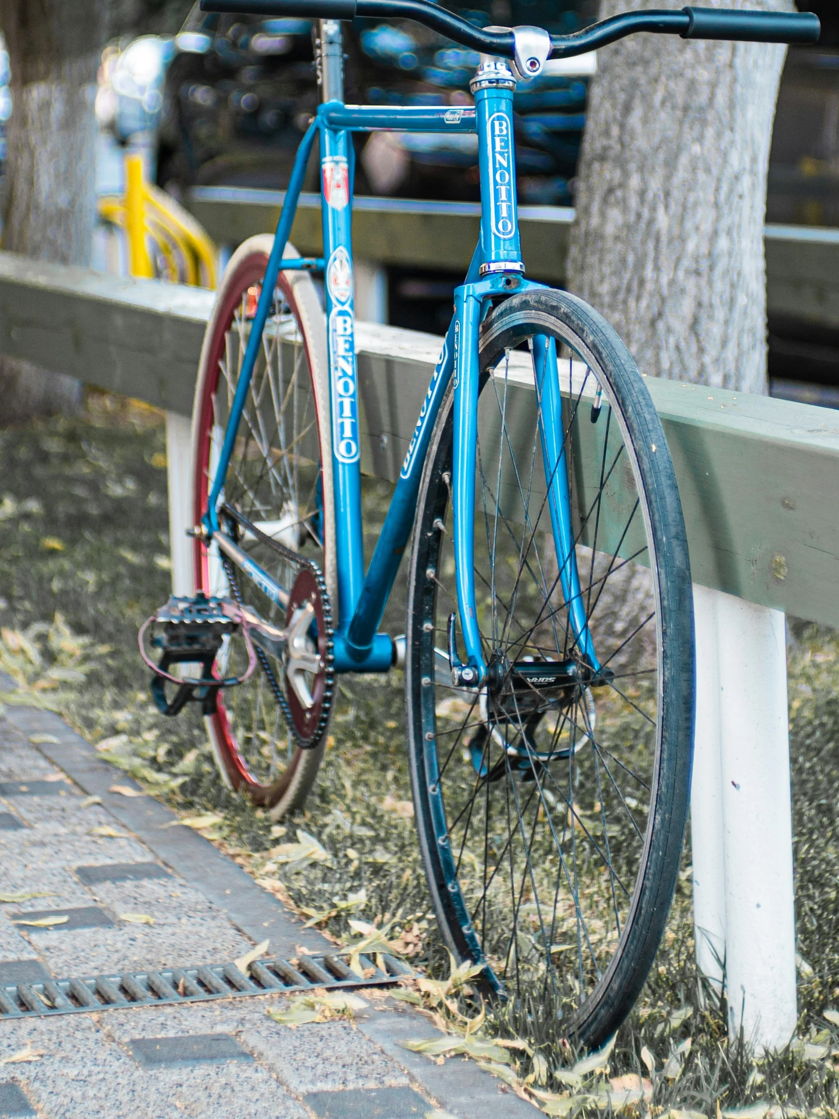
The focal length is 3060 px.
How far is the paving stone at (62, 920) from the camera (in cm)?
531.6
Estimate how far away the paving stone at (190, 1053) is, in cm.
445.9
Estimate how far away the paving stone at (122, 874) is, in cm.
569.1
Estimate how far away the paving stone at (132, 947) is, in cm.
512.5
